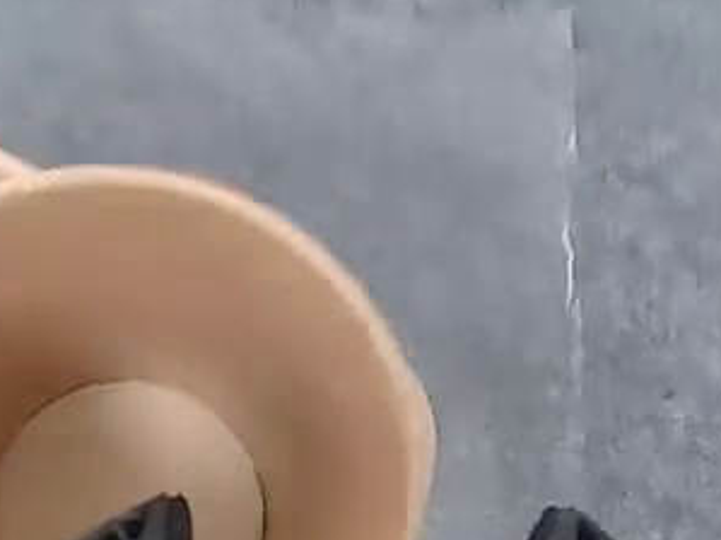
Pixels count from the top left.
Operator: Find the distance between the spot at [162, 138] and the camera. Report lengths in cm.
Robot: 34.5 cm
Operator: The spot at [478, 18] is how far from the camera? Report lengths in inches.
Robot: 15.2 in
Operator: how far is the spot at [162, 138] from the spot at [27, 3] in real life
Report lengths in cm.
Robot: 6.1 cm
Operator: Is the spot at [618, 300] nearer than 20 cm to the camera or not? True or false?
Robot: False
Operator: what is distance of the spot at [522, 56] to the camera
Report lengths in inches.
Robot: 15.2 in
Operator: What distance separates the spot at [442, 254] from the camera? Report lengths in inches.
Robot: 14.1 in
